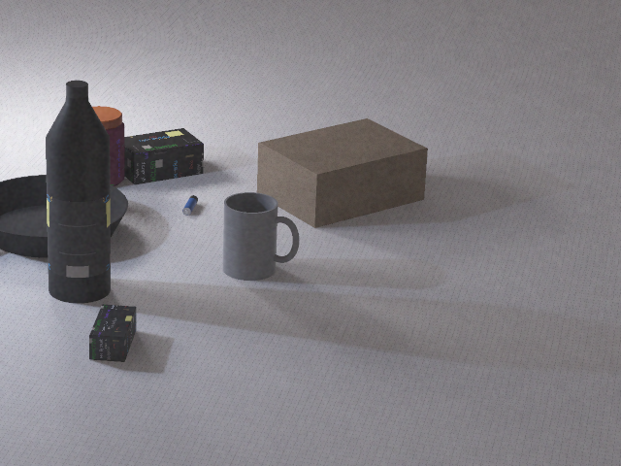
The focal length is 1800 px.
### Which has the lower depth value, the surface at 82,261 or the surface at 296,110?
The surface at 82,261.

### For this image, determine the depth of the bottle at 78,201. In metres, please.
Around 2.47 meters.

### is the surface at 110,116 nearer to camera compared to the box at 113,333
No.

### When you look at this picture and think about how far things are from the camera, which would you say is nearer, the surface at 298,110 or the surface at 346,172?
The surface at 346,172.

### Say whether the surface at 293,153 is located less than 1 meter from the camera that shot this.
No.

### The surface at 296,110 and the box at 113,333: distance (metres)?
Around 1.01 meters.

